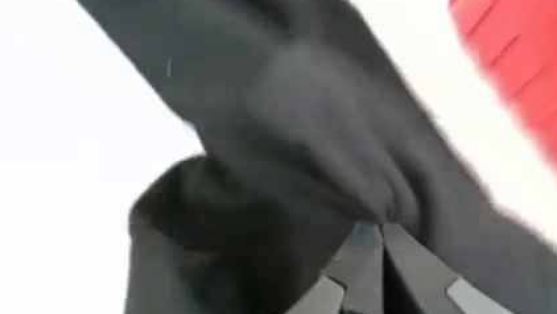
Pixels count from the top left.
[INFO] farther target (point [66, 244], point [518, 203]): Point [518, 203]
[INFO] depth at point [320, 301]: 64 millimetres
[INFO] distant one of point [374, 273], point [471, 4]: Point [471, 4]
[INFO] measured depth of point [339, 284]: 70 millimetres
